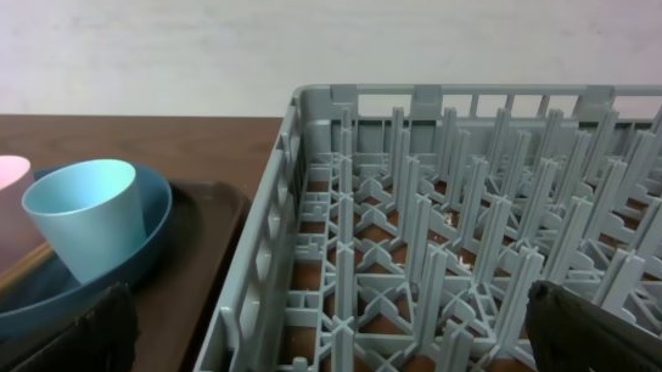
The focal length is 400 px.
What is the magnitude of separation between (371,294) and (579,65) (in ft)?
1.56

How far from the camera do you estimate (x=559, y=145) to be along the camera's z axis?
0.42m

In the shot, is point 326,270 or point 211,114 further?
point 211,114

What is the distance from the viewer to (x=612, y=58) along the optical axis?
54.5 centimetres

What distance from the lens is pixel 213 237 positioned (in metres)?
0.38

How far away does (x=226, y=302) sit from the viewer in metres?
0.18

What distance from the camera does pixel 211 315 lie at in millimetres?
309

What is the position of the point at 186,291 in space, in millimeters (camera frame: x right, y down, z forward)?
(-118, 86, 323)

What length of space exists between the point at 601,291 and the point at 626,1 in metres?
0.42

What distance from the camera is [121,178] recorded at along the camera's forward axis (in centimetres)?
31.2

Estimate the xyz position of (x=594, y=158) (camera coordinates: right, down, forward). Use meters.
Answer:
(0.294, -0.031, 0.443)

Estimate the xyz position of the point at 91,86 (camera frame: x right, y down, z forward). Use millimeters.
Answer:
(-380, -157, 610)

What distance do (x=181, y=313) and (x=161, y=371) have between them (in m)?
0.05

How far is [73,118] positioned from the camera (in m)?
0.63

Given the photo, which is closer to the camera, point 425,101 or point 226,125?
point 425,101

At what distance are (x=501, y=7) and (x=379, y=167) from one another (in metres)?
0.28

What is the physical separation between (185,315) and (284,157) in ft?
0.47

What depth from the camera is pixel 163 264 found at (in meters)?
0.35

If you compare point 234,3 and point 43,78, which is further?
point 43,78

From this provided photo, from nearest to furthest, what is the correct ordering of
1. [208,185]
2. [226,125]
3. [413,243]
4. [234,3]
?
[413,243] < [208,185] < [234,3] < [226,125]

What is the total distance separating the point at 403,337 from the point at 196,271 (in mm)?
182

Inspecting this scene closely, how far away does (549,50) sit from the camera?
54.4 centimetres

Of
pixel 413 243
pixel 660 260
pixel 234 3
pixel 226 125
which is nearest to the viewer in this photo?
pixel 413 243
